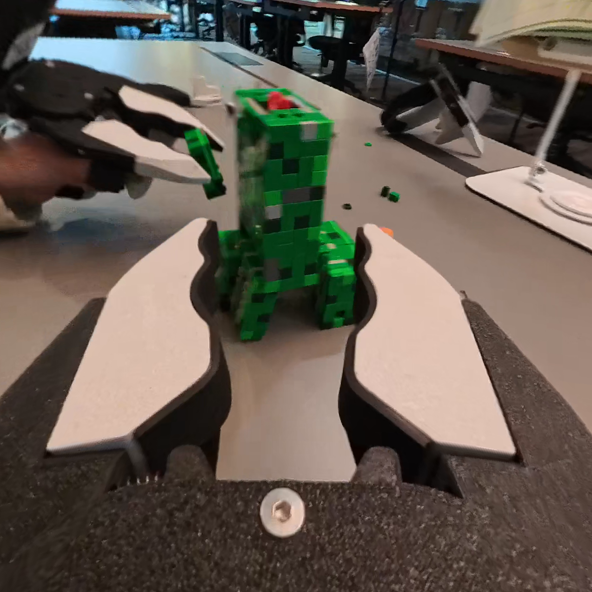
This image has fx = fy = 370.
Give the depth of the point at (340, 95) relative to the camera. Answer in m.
0.935 m
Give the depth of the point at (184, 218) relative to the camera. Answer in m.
0.359 m
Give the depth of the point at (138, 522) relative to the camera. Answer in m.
0.051 m
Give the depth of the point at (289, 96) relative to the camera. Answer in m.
0.194 m
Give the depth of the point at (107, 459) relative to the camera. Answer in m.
0.061 m
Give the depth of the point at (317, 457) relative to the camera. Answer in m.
0.203 m
